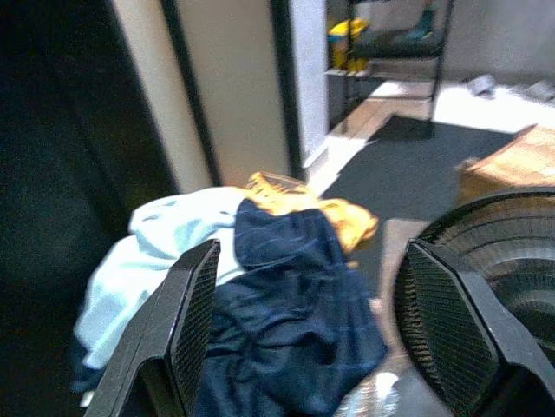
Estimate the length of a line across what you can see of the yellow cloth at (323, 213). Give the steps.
Real size ≈ 18.3 cm
Edge pixels: (250, 176), (369, 237)
Apparent size = sqrt((369 - 250)^2 + (237 - 176)^2) = 134 px
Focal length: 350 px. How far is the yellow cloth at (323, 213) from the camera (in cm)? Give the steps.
Depth = focal length * real size / apparent size = 350 * 18.3 / 134 = 47.8 cm
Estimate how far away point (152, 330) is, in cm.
7.2
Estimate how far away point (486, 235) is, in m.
0.390
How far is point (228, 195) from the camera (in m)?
0.396
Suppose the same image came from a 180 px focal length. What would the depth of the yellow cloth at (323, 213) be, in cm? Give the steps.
Depth = focal length * real size / apparent size = 180 * 18.3 / 134 = 24.6 cm
